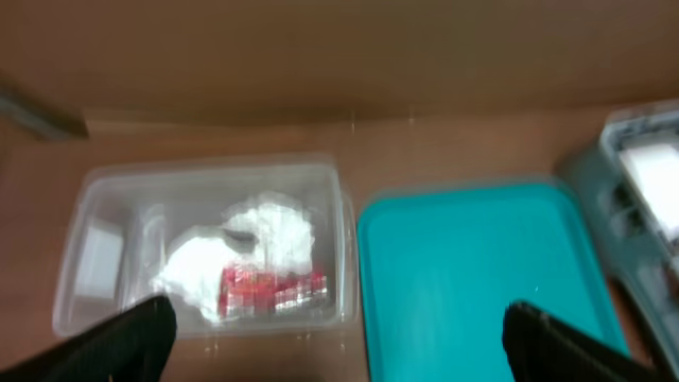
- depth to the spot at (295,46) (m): 0.42
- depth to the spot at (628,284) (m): 0.42
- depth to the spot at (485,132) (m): 0.55
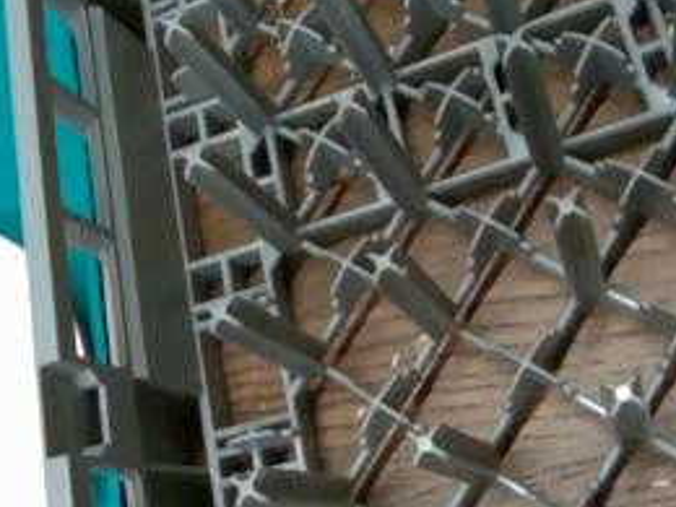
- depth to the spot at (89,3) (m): 0.36
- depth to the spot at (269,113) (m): 0.35
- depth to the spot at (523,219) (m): 0.32
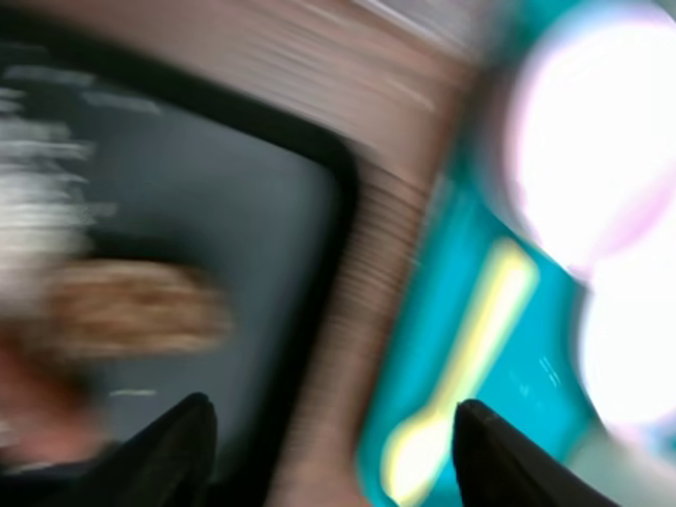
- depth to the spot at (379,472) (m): 0.26
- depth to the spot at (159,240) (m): 0.19
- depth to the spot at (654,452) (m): 0.32
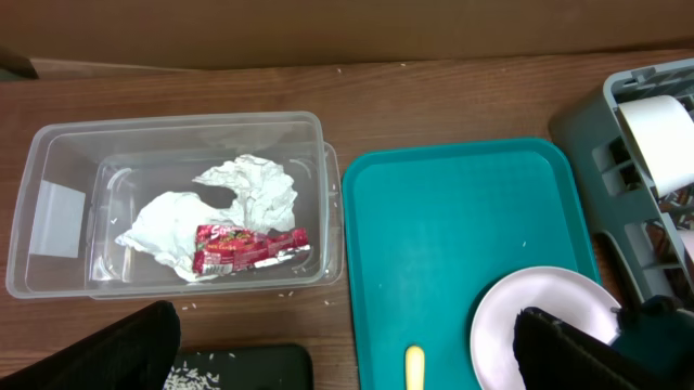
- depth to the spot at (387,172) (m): 0.48
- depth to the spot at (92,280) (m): 0.43
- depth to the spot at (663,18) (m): 0.47
